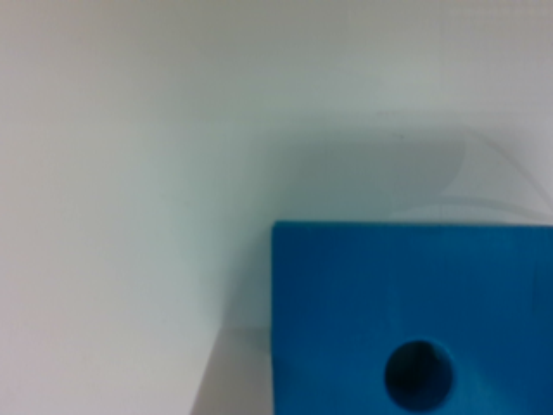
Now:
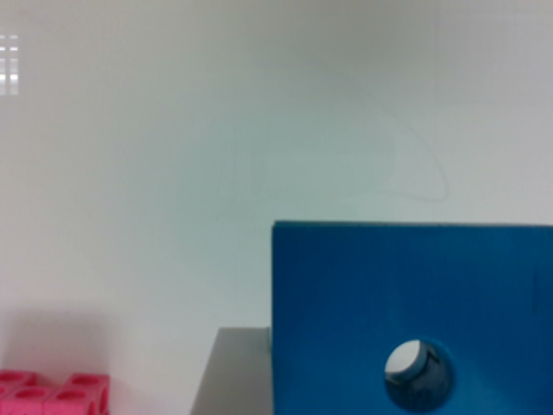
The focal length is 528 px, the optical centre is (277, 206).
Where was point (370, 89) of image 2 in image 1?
out of view
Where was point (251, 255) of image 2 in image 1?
[217, 301]
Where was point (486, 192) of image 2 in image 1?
out of view
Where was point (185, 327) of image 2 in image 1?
out of view
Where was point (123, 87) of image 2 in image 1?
out of view
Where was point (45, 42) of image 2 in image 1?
out of view
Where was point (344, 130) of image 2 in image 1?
[391, 65]
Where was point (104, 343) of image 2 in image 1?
out of view
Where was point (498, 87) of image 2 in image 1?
out of view
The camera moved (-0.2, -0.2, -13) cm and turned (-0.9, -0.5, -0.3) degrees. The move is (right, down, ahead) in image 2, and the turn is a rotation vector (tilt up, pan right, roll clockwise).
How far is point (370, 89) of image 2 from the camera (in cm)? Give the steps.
Same point in image 1: out of view, so can't triangulate
Depth: about 27.7 cm
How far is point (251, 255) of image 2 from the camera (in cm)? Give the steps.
Same point in image 1: (217, 301)
Lens distortion: small
Without the rotation = (217, 301) rotated by (0.9, 0.5, 0.3) degrees = (221, 292)
Disparity in y = 292 - 255 = 37 px
Pixels from centre = 292 - 206 = 86 px
Depth = (focal length * move down - pixels from centre * move ahead) / disparity = (528 * (-0.2) - 86 * (-13)) / 37 = (-105.6 - (-1118)) / 37 = 1012.4 / 37 = 27.4 cm
